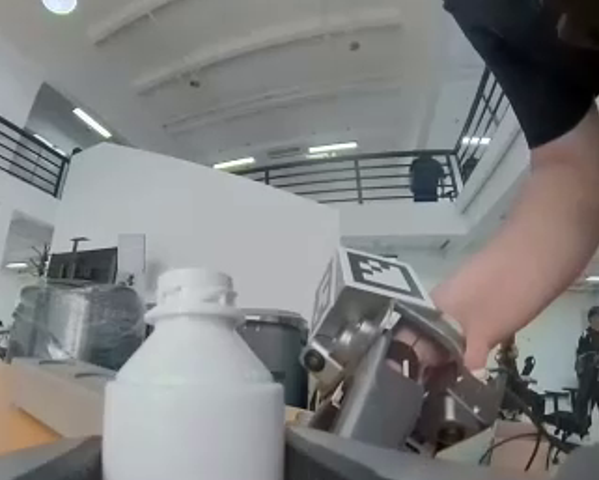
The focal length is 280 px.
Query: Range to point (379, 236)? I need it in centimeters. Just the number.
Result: 521.3
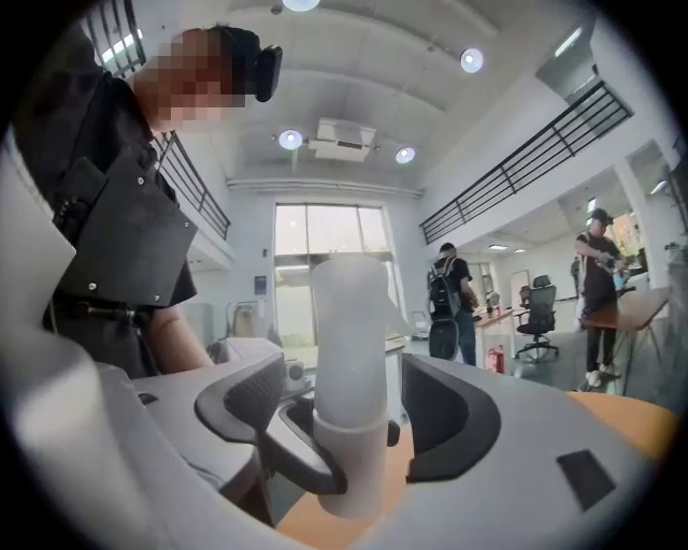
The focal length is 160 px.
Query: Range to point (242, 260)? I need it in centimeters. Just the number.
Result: 447.4
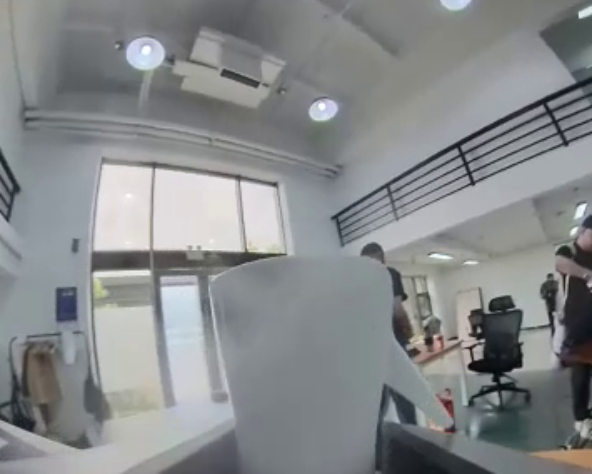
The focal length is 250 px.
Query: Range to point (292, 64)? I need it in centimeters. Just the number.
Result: 551.5
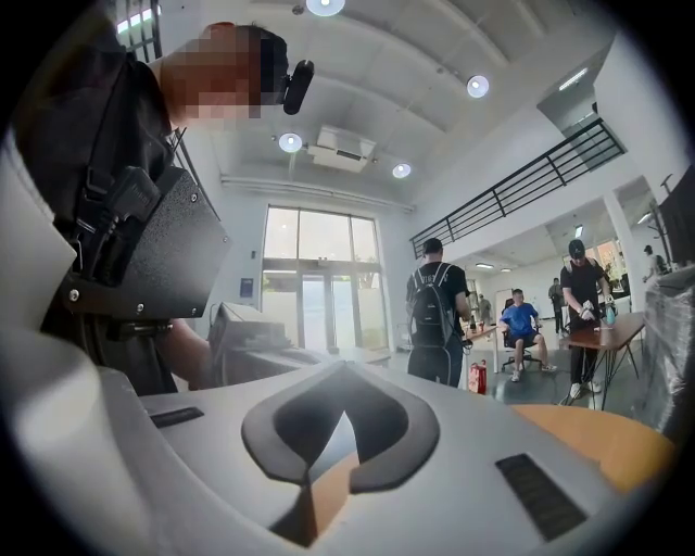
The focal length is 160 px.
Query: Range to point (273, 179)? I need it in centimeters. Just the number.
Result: 471.4
